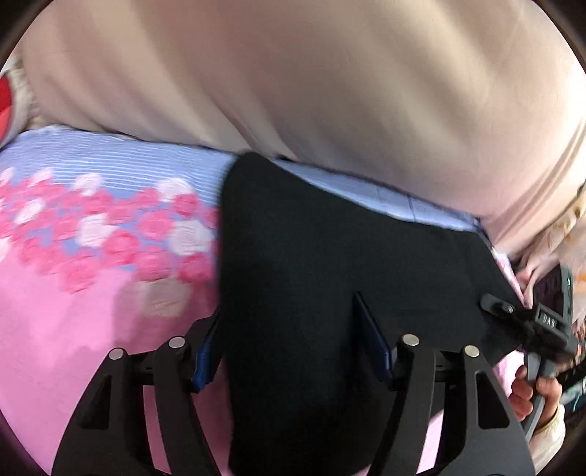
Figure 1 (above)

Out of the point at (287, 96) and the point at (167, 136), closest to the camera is the point at (287, 96).
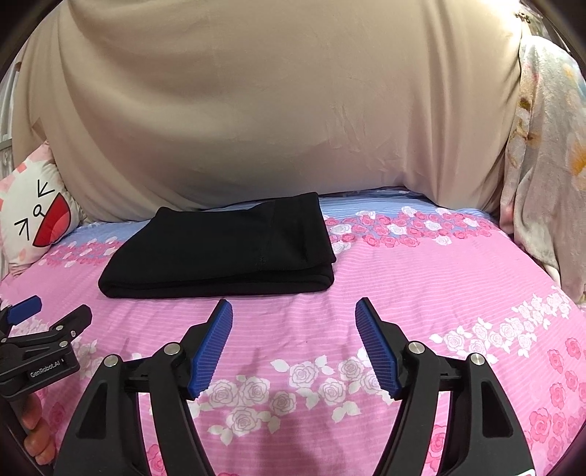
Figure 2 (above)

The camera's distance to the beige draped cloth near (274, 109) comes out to 0.309 m.
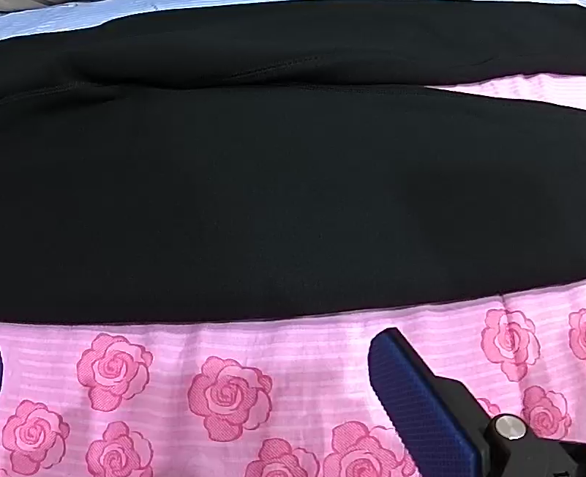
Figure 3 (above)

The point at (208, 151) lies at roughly 0.267 m from the camera.
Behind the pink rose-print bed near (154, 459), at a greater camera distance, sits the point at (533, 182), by 0.094 m.
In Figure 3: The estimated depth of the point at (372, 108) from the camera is 0.296 m.
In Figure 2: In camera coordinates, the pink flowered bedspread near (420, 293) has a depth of 0.265 m.
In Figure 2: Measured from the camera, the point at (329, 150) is 0.364 m away.
